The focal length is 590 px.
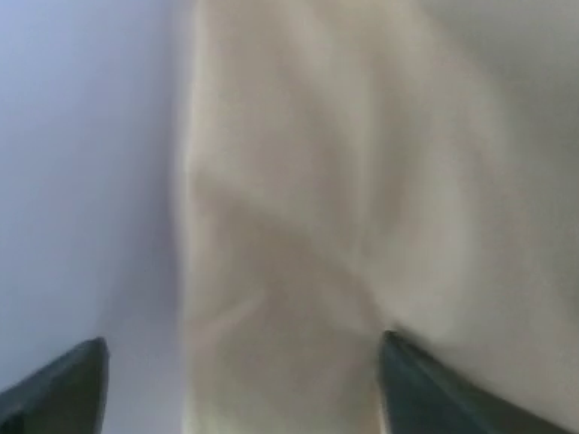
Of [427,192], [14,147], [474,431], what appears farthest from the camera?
[427,192]

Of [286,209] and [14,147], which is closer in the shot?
[14,147]

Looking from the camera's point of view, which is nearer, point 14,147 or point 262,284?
point 14,147

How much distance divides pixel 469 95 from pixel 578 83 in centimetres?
2.2

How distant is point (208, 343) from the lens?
0.149 metres

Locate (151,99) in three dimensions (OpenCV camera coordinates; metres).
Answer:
(-0.033, -0.028, 0.142)

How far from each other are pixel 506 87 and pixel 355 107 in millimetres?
33

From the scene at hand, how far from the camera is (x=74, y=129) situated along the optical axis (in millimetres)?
128

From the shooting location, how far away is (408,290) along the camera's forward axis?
0.143 metres

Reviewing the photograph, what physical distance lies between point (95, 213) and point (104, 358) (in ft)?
0.114

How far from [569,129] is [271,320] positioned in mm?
80

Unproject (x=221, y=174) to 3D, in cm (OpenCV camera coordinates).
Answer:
(-1.7, -1.0, 14.4)

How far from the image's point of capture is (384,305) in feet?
0.475

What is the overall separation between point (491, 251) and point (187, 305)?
0.245 feet

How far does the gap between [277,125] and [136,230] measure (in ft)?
0.140

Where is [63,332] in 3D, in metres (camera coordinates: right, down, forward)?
(-0.052, 0.027, 0.132)

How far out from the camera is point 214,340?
0.489ft

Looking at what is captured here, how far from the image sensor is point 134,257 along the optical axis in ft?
0.471

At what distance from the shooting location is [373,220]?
5.70 inches

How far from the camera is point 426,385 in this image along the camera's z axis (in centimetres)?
11.0

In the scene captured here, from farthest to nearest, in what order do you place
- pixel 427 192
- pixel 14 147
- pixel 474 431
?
pixel 427 192 → pixel 14 147 → pixel 474 431

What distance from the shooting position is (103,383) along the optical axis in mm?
136

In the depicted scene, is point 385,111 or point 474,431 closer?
point 474,431
